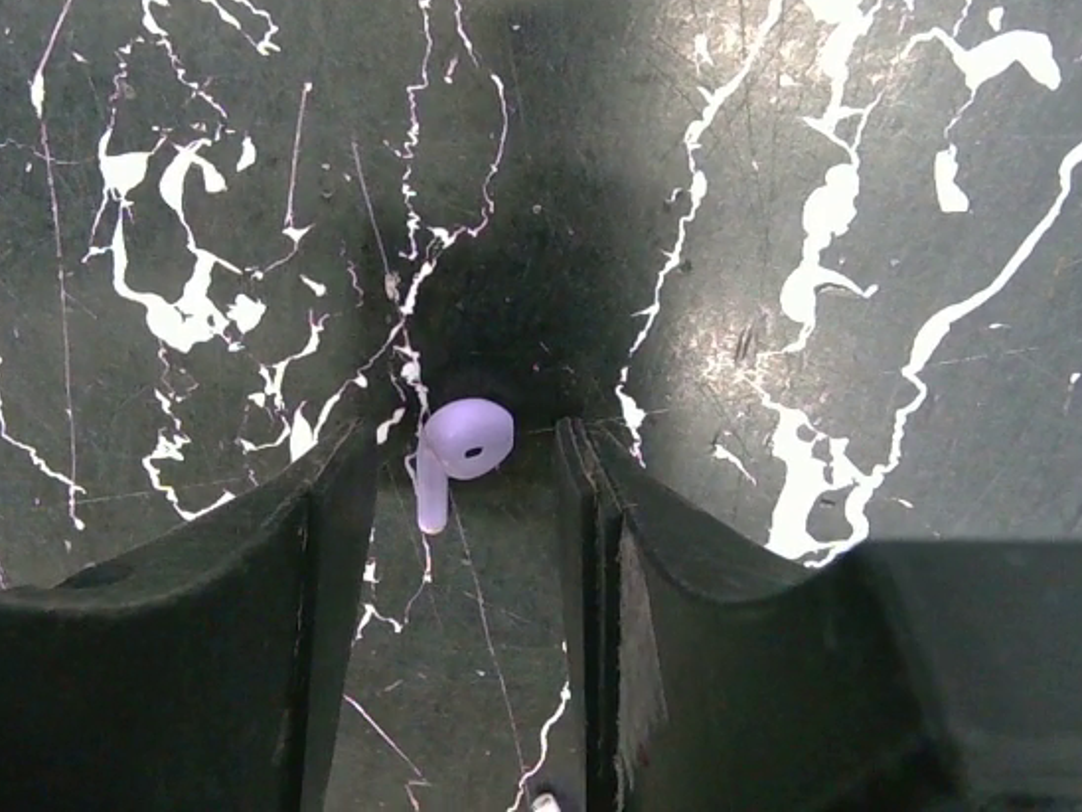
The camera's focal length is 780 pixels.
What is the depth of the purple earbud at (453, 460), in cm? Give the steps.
Real size ≈ 1.3 cm
Opposite edges: (420, 431), (472, 476)
Apparent size = √((472 - 420)² + (476 - 431)²) = 69 px
Depth = focal length · real size / apparent size = 780 · 1.3 / 69 = 14.7 cm
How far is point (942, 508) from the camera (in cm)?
15.4
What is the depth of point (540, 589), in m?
0.170
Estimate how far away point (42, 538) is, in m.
0.178
